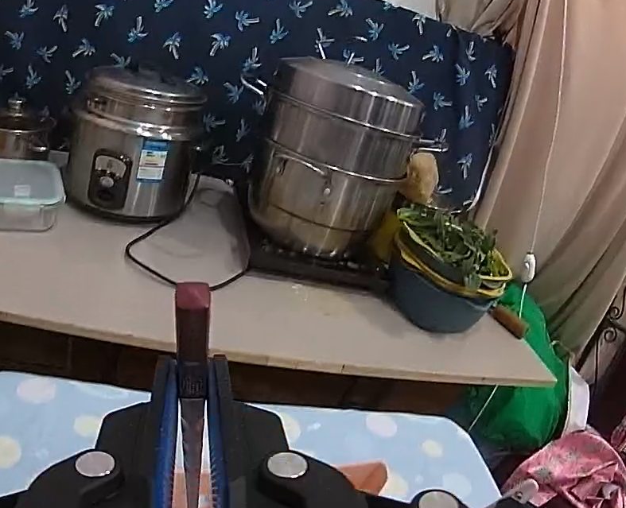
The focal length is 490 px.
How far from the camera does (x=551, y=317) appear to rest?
1440 mm

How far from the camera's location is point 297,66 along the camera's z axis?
789 mm

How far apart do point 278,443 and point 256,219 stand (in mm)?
821

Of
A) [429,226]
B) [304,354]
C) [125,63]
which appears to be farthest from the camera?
[125,63]

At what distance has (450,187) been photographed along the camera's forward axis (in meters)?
1.181

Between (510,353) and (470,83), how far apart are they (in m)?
0.644

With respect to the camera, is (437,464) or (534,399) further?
(534,399)

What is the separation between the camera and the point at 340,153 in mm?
793

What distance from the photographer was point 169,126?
0.811 meters

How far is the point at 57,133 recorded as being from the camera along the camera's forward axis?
97.6cm

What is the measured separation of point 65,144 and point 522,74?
1.107 meters

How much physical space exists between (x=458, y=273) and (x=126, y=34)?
0.835 metres

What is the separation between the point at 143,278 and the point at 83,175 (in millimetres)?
239

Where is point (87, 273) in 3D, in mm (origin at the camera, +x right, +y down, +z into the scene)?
(-338, 30, 684)

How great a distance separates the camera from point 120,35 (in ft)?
3.081

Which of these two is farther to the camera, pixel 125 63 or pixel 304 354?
pixel 125 63

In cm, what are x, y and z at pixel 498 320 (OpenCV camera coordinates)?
(41.8, 14.5, 102.9)

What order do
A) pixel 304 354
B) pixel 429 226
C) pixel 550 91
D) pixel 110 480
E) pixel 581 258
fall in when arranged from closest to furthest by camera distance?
pixel 110 480, pixel 304 354, pixel 429 226, pixel 550 91, pixel 581 258

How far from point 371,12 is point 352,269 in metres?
0.606

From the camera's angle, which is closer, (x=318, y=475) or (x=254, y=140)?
(x=318, y=475)

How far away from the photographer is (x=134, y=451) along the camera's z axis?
3.28 inches

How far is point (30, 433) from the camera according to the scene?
1.458 feet

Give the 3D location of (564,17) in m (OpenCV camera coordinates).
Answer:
(0.643, -0.543, 0.970)
